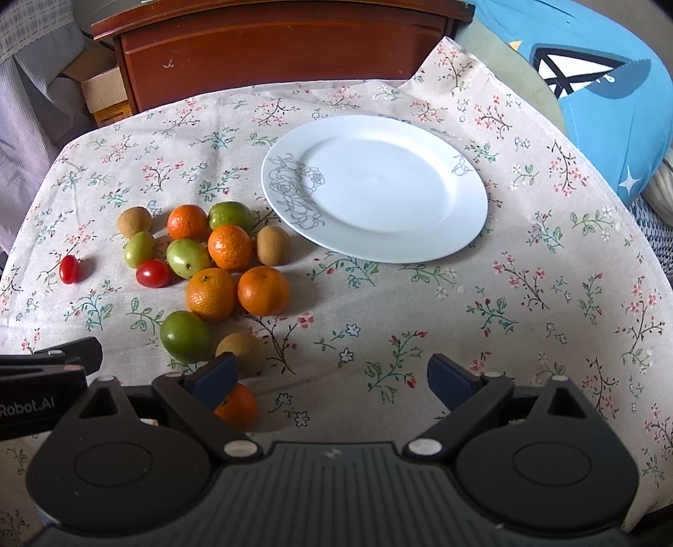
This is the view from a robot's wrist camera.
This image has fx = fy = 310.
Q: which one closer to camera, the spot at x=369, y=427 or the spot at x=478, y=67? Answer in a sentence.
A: The spot at x=369, y=427 is closest.
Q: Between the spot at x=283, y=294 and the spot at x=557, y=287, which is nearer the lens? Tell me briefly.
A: The spot at x=283, y=294, it seems.
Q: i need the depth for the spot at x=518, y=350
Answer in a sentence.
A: Its depth is about 191 mm.
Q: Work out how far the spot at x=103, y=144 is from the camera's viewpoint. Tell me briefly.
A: Around 304 mm.
